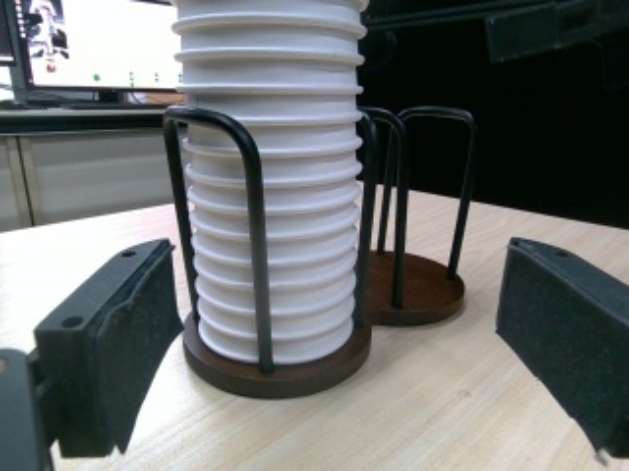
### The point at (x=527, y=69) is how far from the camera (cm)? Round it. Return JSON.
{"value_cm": 104}

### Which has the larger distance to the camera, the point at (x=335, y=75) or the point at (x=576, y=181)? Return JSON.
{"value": "point at (x=576, y=181)"}

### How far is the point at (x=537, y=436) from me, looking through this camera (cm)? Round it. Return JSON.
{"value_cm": 19}

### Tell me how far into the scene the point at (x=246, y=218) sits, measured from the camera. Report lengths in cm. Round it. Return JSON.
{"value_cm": 18}

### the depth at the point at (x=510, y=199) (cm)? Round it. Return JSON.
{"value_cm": 114}

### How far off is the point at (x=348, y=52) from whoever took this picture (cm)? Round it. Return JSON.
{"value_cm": 18}

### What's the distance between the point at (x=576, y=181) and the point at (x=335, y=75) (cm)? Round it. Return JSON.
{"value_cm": 103}

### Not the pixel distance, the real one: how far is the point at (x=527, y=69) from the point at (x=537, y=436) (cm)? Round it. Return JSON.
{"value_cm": 107}

